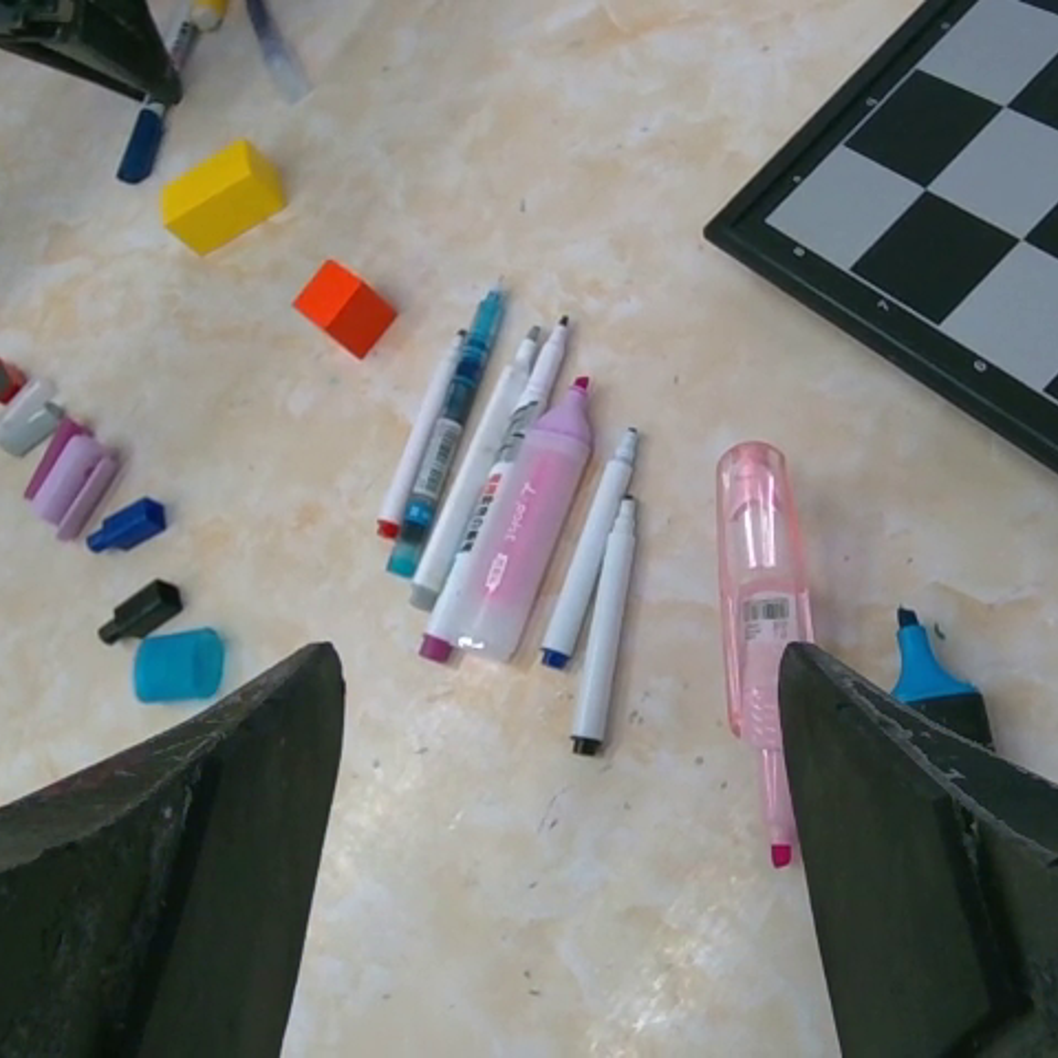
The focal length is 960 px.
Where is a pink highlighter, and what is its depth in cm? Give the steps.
Location: (759, 523)
Endpoints: (754, 443), (782, 865)
Apparent size = √((782 − 754)² + (865 − 443)²) = 423 px
Real size ≈ 11.7 cm
Depth = focal length × real size / apparent size = 960 × 11.7 / 423 = 26.6 cm
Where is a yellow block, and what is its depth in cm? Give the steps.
Location: (225, 197)
Endpoints: (170, 230), (271, 167)
Apparent size = √((271 − 170)² + (230 − 167)²) = 119 px
Real size ≈ 5.5 cm
Depth = focal length × real size / apparent size = 960 × 5.5 / 119 = 44.4 cm
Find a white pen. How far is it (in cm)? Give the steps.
Location: (576, 589)
Endpoints: (550, 667), (629, 429)
Apparent size = √((629 − 550)² + (667 − 429)²) = 251 px
Real size ≈ 8.4 cm
Depth = focal length × real size / apparent size = 960 × 8.4 / 251 = 32.1 cm
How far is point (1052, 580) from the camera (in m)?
0.263
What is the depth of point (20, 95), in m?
0.575
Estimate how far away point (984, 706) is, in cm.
25.8
